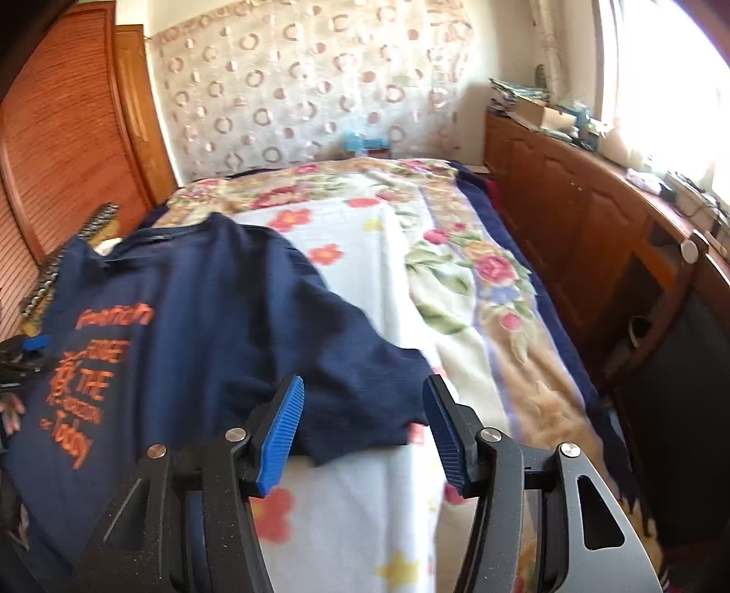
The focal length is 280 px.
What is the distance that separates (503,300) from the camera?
50.8 cm

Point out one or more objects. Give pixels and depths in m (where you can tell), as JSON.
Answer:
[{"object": "shirt", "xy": [191, 310]}, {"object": "louvred wooden door", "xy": [59, 151]}, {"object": "floral blanket", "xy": [437, 283], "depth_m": 0.565}]

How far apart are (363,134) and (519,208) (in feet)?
3.73

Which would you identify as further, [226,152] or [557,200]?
[226,152]

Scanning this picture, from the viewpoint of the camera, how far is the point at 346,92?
1.47 metres

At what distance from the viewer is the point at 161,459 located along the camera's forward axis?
56 mm

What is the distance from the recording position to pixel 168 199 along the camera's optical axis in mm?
1143

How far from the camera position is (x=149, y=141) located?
1392mm

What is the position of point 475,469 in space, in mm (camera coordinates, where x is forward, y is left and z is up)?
(61, -30, -41)

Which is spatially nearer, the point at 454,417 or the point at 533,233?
the point at 454,417

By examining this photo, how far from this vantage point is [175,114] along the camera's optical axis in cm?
143.6

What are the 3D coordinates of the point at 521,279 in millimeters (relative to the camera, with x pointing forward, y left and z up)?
(547, -351, 68)

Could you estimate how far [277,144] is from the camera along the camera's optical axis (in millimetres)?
1717

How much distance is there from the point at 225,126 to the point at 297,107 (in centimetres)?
57.0

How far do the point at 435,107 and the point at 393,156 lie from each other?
48.0 centimetres

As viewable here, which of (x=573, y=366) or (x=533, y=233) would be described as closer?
(x=573, y=366)

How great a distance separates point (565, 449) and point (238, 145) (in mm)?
2297

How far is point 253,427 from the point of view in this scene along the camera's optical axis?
0.08 meters
